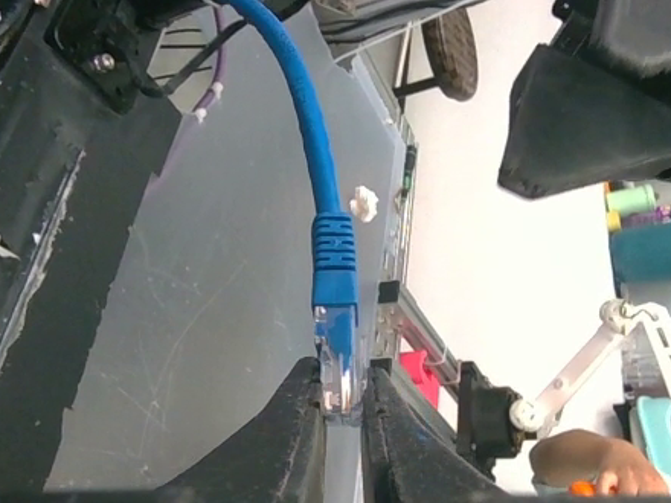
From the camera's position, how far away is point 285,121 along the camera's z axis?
67.1 cm

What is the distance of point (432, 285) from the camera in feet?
9.362

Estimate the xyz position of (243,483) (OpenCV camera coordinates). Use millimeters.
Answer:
(-11, 28, 77)

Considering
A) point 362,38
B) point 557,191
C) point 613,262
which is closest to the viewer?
point 557,191

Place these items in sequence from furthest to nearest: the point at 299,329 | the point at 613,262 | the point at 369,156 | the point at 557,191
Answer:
the point at 613,262 → the point at 369,156 → the point at 299,329 → the point at 557,191

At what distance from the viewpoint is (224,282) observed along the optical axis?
53.7 cm

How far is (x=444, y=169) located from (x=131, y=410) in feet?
9.024

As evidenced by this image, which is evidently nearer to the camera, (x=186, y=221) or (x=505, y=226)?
(x=186, y=221)

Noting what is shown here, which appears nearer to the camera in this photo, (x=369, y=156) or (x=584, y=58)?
(x=584, y=58)

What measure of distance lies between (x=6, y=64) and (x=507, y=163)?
31.2cm

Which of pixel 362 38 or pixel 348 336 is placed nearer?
pixel 348 336

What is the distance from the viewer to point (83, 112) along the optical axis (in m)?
0.429

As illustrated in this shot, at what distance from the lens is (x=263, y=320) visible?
1.899 ft

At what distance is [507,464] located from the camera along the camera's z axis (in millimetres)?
1103

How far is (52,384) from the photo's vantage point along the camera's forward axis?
370 mm

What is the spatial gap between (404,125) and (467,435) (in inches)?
18.81

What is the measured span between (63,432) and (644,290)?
8.741ft

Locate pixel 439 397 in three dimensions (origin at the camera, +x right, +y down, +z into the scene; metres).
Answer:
(0.157, 0.218, 0.972)

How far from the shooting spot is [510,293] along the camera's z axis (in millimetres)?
2652

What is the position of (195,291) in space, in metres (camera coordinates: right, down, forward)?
(-0.105, 0.031, 0.501)

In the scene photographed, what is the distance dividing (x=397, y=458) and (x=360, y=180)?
29.53 inches

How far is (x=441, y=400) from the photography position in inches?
39.44

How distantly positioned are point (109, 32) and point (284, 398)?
0.397 meters
